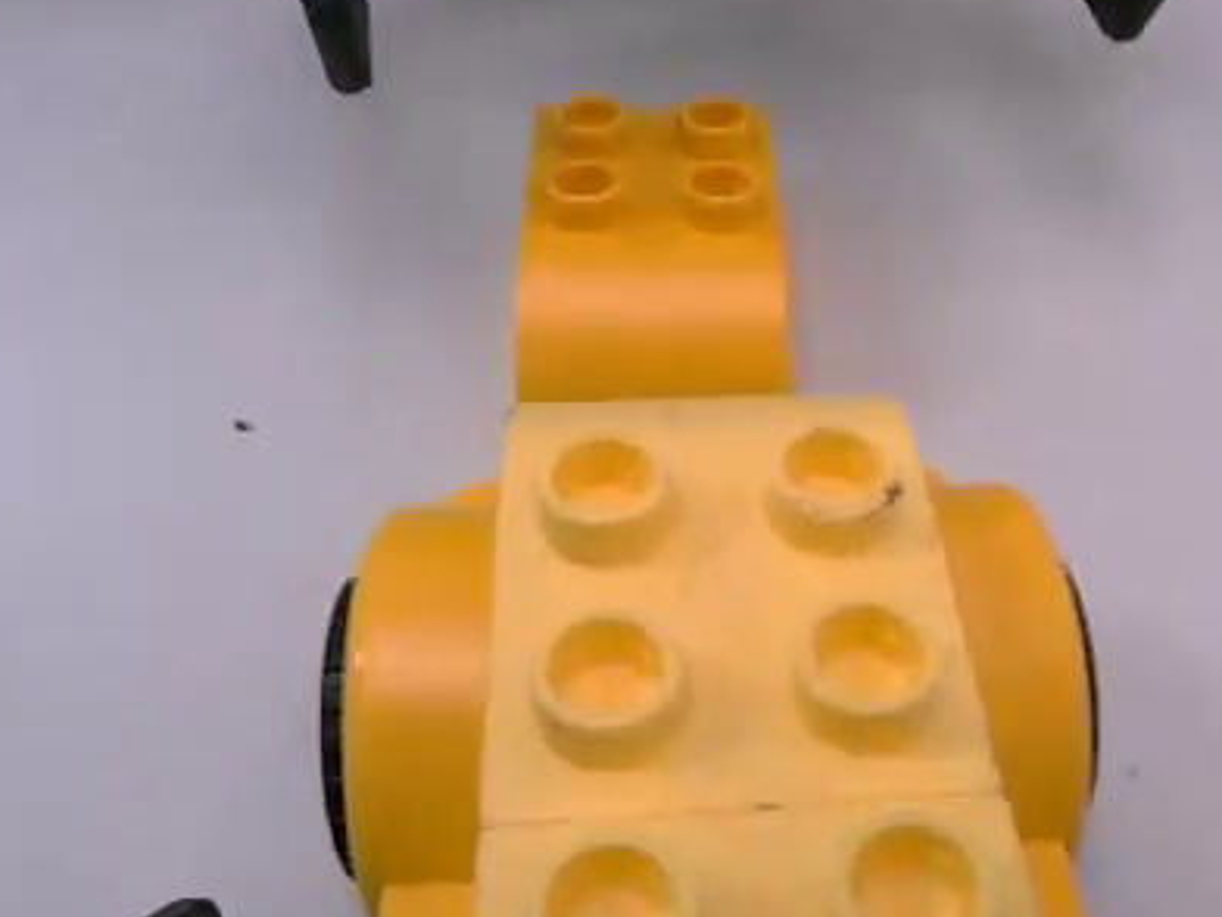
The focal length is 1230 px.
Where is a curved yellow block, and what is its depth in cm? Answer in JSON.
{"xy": [1024, 628], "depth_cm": 9.4}
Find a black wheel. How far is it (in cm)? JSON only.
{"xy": [338, 644], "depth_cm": 9.7}
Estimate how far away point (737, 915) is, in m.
0.068
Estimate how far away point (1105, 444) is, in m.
0.156
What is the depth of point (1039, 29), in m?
0.236
